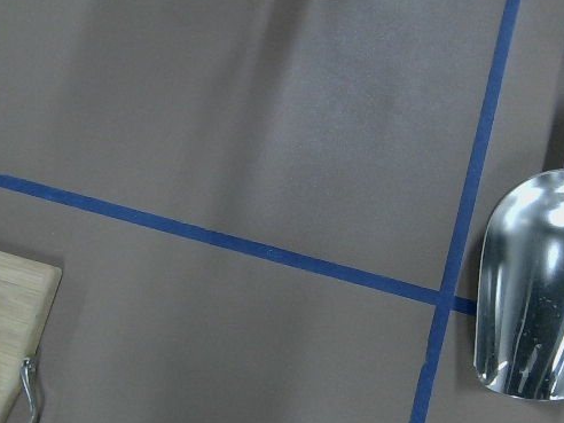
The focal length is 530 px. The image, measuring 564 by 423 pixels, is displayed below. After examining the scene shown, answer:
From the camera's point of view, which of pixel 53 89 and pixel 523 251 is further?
pixel 53 89

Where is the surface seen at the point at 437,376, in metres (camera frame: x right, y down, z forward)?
(0.103, 0.110, 0.352)

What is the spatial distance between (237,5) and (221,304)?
0.225 meters

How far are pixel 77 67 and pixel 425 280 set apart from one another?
0.981 feet

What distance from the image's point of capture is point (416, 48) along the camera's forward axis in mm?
399

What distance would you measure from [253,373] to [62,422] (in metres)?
0.133

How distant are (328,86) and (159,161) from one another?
5.30 inches

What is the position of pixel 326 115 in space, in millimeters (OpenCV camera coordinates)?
(32, -70, 389)

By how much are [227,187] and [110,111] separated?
10.5cm

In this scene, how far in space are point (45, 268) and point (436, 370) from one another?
0.273m

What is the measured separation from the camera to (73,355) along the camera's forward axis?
1.169 ft

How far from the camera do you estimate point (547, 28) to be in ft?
1.315

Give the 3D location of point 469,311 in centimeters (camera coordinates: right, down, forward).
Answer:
(12.7, 6.8, 36.0)

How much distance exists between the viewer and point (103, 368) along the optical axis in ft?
1.163

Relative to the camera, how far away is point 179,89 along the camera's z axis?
0.395 metres

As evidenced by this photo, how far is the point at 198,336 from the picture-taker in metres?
0.358

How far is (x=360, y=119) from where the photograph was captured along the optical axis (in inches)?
15.28

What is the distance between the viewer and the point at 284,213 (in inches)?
14.76

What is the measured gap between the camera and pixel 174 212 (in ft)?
1.233
